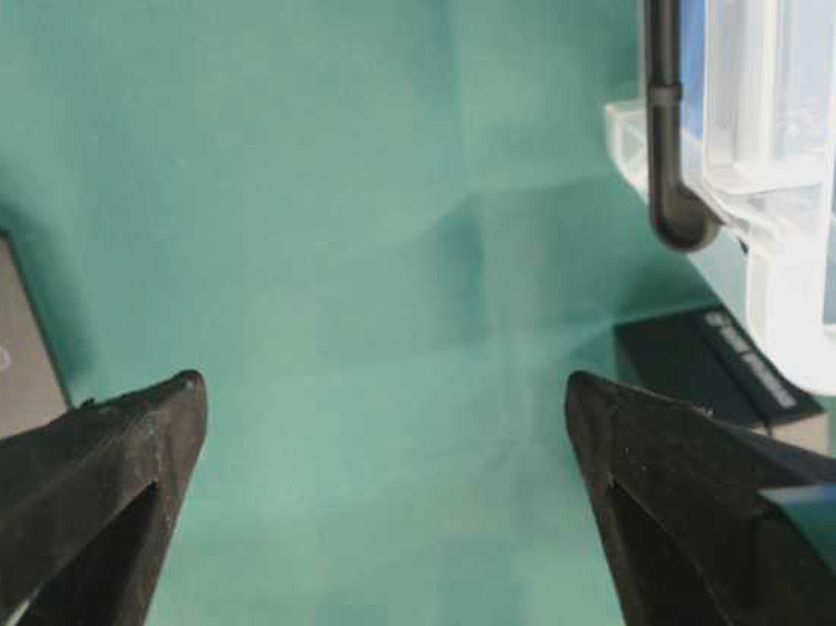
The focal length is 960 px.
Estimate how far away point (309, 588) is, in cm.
47.9
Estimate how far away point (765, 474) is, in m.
0.108
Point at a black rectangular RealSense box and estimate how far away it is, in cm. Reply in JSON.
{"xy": [693, 356], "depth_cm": 39.3}
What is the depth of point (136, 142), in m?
0.369
